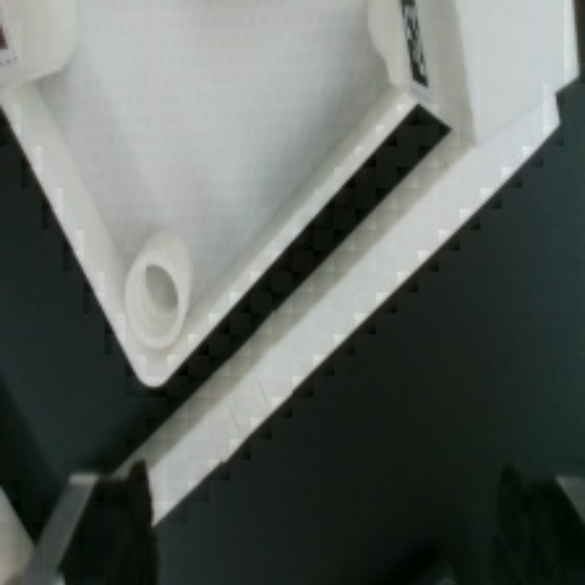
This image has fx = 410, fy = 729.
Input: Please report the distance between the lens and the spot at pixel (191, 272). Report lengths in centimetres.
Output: 25.5
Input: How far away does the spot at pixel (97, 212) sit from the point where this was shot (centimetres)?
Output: 24.9
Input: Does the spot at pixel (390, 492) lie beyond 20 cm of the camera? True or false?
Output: True
